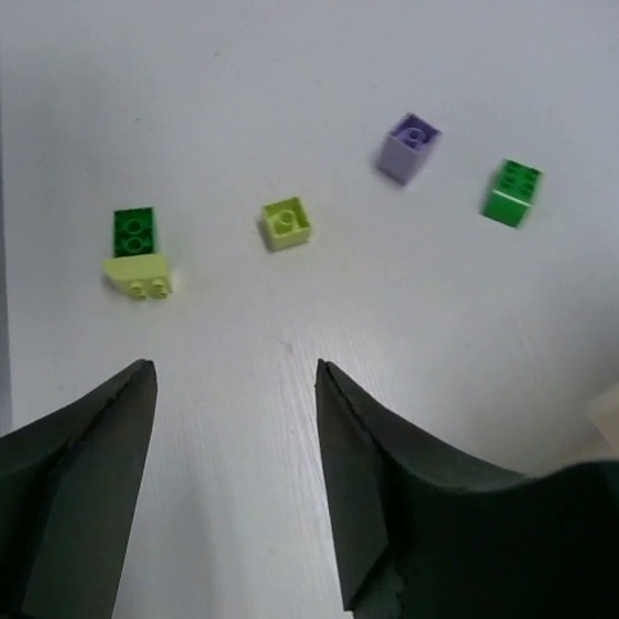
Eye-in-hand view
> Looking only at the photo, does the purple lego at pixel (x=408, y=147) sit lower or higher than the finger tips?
Higher.
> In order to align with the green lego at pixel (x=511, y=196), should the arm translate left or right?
Right.
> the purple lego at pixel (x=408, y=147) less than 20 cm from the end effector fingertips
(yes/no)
No.
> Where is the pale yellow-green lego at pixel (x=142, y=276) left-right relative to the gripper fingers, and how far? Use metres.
0.078 m left.
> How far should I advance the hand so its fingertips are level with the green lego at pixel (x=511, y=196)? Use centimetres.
Around 25.1 cm.
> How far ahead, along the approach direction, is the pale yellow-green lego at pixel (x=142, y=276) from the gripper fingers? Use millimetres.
Around 175 mm.
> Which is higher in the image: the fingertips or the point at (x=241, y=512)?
The fingertips.
